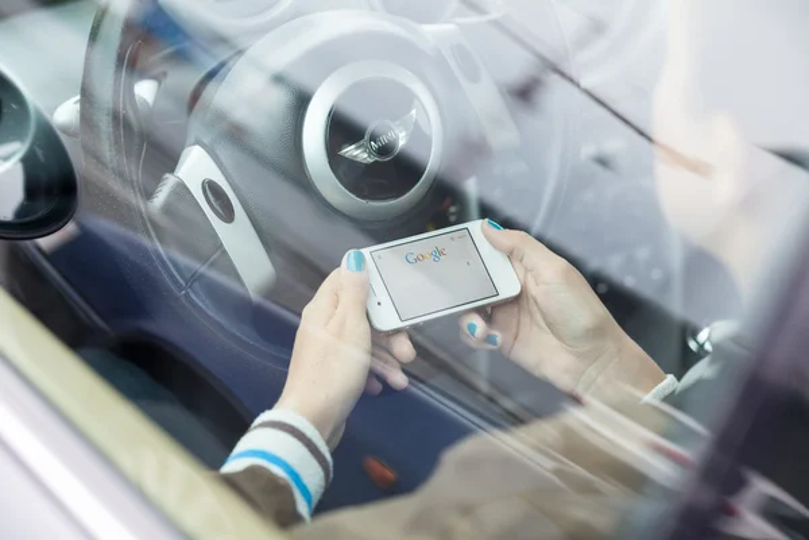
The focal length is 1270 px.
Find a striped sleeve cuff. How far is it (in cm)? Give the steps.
Location: (286, 455)
Edges: (250, 428), (326, 485)
Apparent size = √((326 - 250)² + (485 - 428)²) = 95 px
Physical size ≈ 6.7 cm
Depth = focal length · physical size / apparent size = 1270 · 6.7 / 95 = 89.6 cm
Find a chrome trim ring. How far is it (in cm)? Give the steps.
Location: (321, 134)
Edges: (364, 61), (364, 219)
Apparent size = 219 - 61 = 158 px
Physical size ≈ 13.1 cm
Depth = focal length · physical size / apparent size = 1270 · 13.1 / 158 = 105.3 cm
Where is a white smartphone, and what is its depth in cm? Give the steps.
Location: (436, 277)
Edges: (368, 294), (510, 261)
Apparent size = √((510 - 368)² + (294 - 261)²) = 146 px
Physical size ≈ 11.9 cm
Depth = focal length · physical size / apparent size = 1270 · 11.9 / 146 = 103.5 cm
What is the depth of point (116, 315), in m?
1.110
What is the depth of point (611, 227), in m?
1.153
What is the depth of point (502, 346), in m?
1.072
